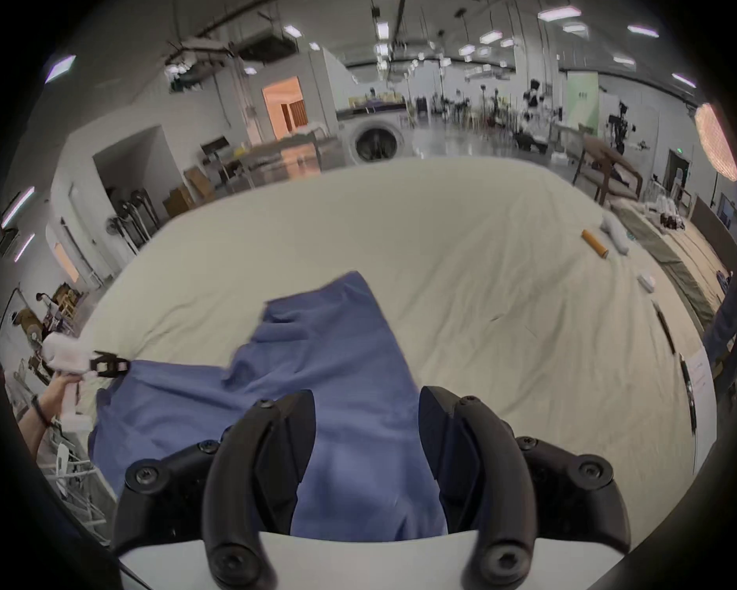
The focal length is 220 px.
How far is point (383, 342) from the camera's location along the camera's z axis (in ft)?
0.775

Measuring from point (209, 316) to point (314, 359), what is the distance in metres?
0.235

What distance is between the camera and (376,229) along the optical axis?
0.411m

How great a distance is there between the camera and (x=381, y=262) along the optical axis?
340 millimetres

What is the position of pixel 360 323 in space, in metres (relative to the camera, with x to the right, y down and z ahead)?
(-0.009, 0.033, 0.261)

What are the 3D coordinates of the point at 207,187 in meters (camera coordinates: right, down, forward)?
(-3.931, -2.608, 4.100)

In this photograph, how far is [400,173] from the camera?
63.7 cm

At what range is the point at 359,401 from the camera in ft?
0.642

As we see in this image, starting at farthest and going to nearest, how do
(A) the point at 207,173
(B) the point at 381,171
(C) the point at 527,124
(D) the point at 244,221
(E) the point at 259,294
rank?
(A) the point at 207,173 > (C) the point at 527,124 > (B) the point at 381,171 > (D) the point at 244,221 > (E) the point at 259,294

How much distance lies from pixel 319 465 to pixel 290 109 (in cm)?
757.0

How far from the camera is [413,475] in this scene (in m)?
0.144

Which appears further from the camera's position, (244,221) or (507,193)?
(244,221)

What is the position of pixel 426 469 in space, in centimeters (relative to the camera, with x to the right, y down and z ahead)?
(4.8, 14.7, 14.7)

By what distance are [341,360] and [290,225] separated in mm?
383

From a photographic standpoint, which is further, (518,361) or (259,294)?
(259,294)

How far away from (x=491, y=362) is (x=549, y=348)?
78mm

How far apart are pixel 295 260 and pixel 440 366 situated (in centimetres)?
30.1

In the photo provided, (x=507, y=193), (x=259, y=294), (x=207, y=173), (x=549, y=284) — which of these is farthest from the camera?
(x=207, y=173)

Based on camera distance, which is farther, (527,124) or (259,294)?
(527,124)

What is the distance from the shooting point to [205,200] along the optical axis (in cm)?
396.6

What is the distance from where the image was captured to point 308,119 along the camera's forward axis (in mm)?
4935

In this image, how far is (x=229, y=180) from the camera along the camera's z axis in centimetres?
450.0

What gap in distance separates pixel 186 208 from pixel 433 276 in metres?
5.933
